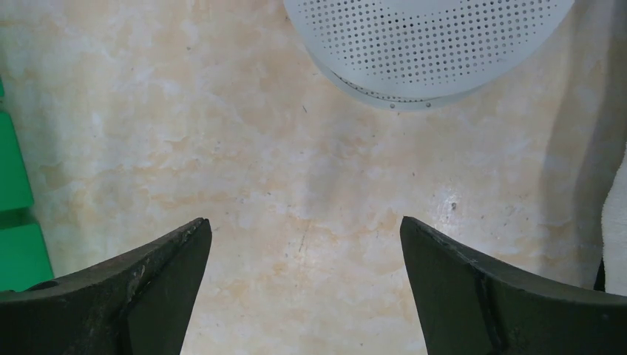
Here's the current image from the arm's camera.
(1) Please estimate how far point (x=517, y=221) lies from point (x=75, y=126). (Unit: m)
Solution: About 0.439 m, straight-line.
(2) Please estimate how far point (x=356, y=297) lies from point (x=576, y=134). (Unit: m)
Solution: About 0.232 m, straight-line.
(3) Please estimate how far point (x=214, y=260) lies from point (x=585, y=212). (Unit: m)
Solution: About 0.333 m, straight-line.
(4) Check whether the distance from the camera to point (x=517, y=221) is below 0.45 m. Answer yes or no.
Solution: yes
